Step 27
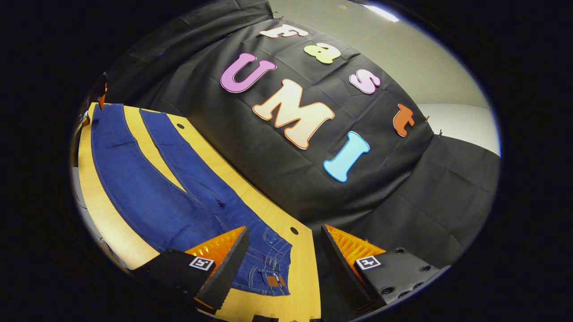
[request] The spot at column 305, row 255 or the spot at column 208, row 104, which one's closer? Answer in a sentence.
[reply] The spot at column 305, row 255 is nearer the lens.
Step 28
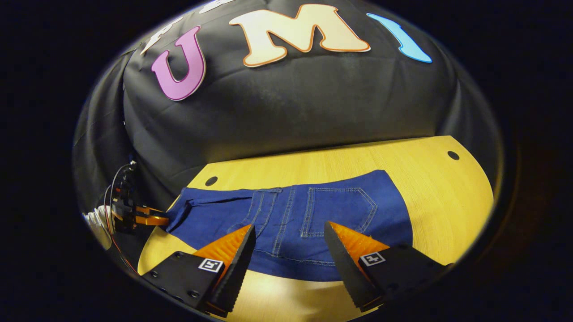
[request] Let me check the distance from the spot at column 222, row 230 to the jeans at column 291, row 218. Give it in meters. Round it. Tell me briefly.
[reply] Somewhere around 0.15 m.
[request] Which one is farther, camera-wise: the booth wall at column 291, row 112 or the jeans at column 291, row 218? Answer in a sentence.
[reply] The booth wall is deeper.
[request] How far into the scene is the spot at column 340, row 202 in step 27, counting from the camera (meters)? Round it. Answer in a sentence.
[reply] Its depth is about 0.77 m.
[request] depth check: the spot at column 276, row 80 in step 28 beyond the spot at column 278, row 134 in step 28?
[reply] No
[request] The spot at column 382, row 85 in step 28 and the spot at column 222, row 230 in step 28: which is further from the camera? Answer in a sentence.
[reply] That's the spot at column 382, row 85 in step 28.
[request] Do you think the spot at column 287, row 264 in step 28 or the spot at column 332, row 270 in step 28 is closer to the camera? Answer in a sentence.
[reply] The spot at column 332, row 270 in step 28 sits closer.
